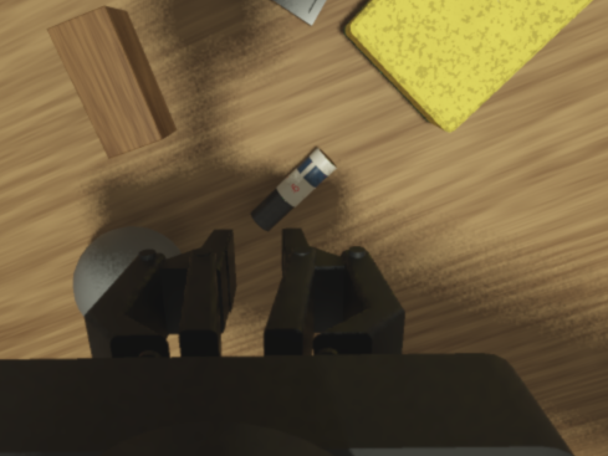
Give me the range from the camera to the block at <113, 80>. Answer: roughly 20.4cm
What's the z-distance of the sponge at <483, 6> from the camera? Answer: roughly 19.4cm
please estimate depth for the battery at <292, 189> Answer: roughly 23.9cm
